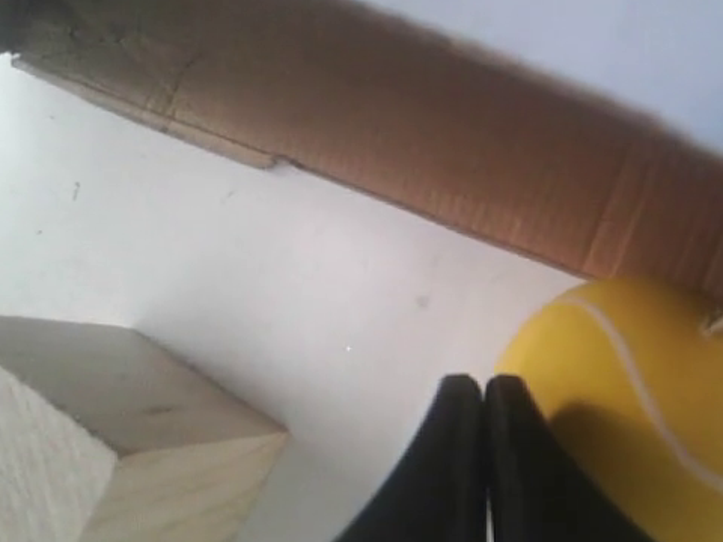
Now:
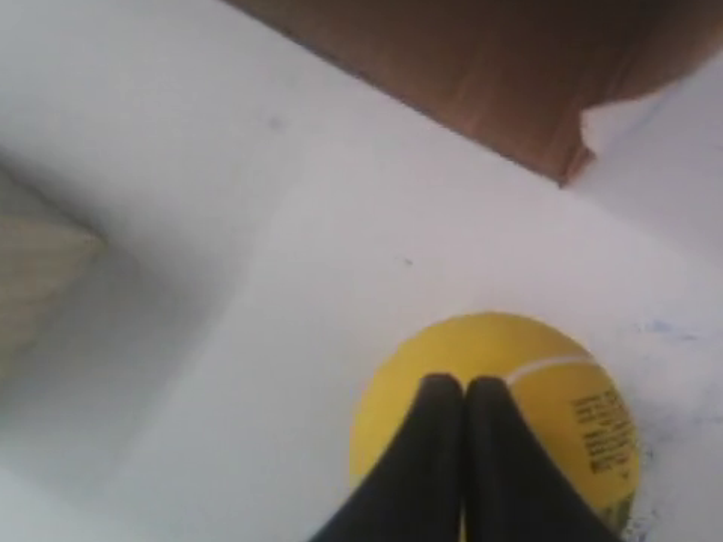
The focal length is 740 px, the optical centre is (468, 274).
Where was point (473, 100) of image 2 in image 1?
[612, 250]
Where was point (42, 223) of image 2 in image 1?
[230, 431]
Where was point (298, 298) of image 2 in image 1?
hidden
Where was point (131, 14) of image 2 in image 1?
[296, 221]
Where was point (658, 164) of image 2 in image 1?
out of view
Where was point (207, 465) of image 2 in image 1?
out of view
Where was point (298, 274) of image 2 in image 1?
hidden
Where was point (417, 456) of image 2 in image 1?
on the gripper
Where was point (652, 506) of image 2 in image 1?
out of view
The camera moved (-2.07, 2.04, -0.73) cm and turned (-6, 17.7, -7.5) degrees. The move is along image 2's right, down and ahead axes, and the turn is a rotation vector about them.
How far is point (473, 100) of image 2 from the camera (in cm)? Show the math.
Same point in image 1: (612, 250)
Lens distortion: small
With the camera's turn undone = (612, 250) rotated by (6, -17.7, 7.5) degrees = (389, 176)
Parallax in x = 389 − 473 = -84 px
Pixels from centre = 389 − 468 = -79 px
Depth = (focal length × move right − pixels from centre × move ahead) ÷ parallax = (740 × (-2.07) − (-79) × (-0.73)) ÷ (-84) = (-1531.8 − 57.67) ÷ (-84) = -1589.47 ÷ (-84) = 18.9 cm
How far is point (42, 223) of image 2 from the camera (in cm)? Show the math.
Same point in image 1: (230, 431)
Lens distortion: small
With the camera's turn undone = (230, 431) rotated by (6, -17.7, 7.5) degrees = (-71, 317)
Parallax in x = -71 − 42 = -113 px
Pixels from centre = -71 − 468 = -539 px
Depth = (focal length × move right − pixels from centre × move ahead) ÷ parallax = (740 × (-2.07) − (-539) × (-0.73)) ÷ (-113) = (-1531.8 − 393.47) ÷ (-113) = -1925.27 ÷ (-113) = 17.0 cm
